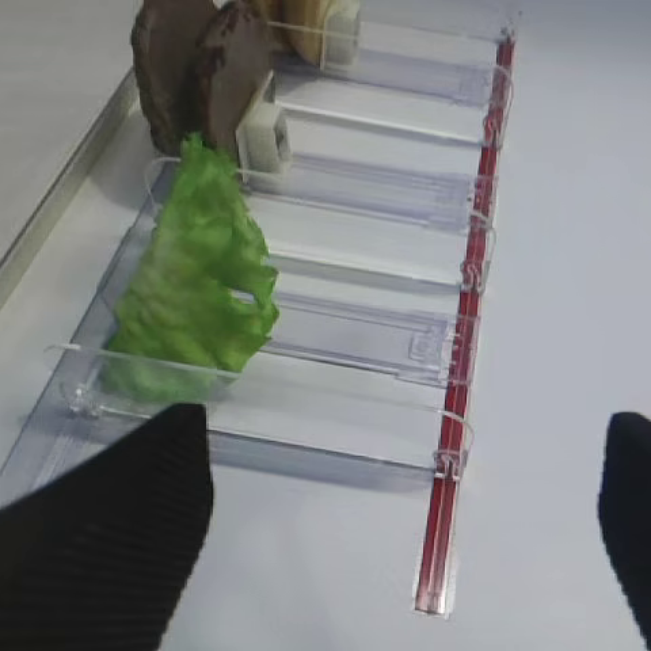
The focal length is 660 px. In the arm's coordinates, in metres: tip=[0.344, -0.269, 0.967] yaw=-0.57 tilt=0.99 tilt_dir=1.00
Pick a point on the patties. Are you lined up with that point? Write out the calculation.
Patties: pixel (202, 75)
Spot straight below the gripper: (407, 619)
Offset right in the picture ≈ -0.097 m
Offset up in the picture ≈ 0.217 m
Picture right, in the arm's axes = (cos(yaw), sin(yaw)) = (cos(-0.57), sin(-0.57)) = (0.842, -0.540)
Picture up, in the arm's axes = (-sin(yaw), cos(yaw)) = (0.540, 0.842)
Move = offset right · picture right + offset up · picture up = -0.097 · (0.842, -0.540) + 0.217 · (0.540, 0.842) = (0.036, 0.235) m
Target = tip + move = (0.344, -0.269) + (0.036, 0.235) = (0.380, -0.034) m
Distance to move = √(0.036² + 0.235²) = 0.238 m
Lined up (within 0.02 m)? 0.238 ≥ 0.02, so no
